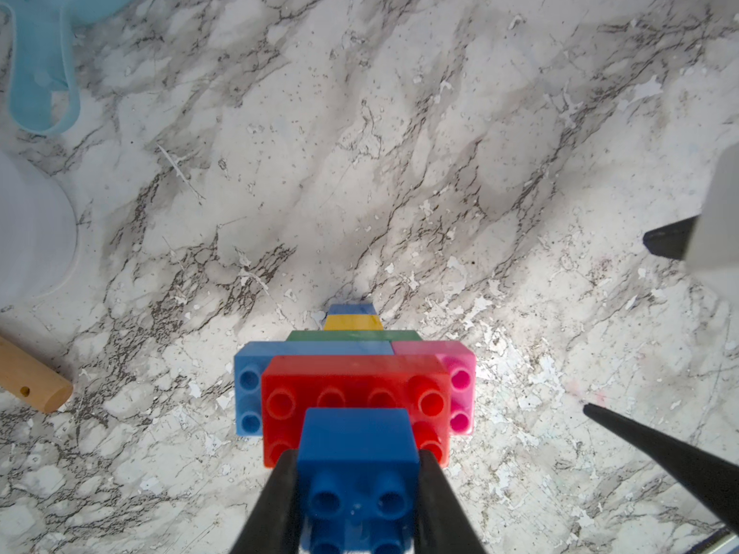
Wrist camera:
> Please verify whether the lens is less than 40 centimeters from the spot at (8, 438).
Yes
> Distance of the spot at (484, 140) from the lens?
Approximately 24.0 centimeters
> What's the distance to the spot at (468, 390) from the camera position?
Approximately 11.2 centimeters
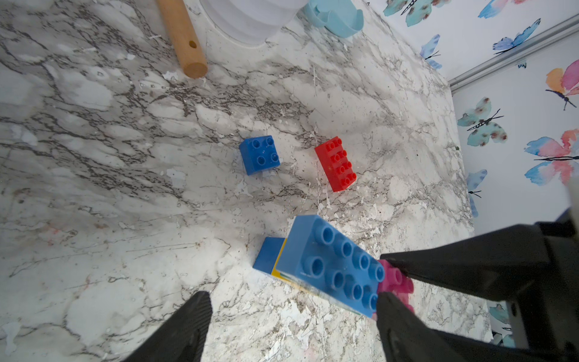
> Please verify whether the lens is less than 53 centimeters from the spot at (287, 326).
Yes
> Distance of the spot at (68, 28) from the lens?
Approximately 15.4 centimeters
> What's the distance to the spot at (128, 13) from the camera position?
Approximately 17.8 centimeters
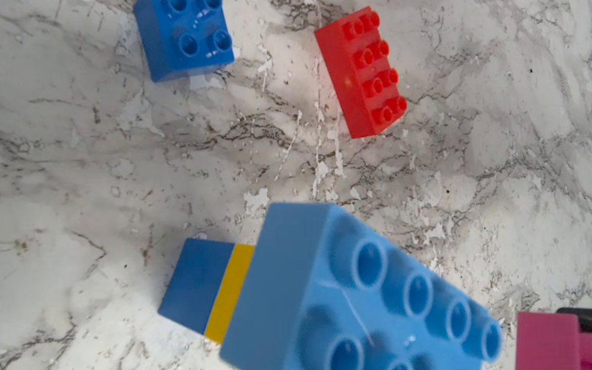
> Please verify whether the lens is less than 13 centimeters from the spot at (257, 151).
No
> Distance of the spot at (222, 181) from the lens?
Approximately 19.8 centimeters
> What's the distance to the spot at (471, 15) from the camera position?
Approximately 37.0 centimeters
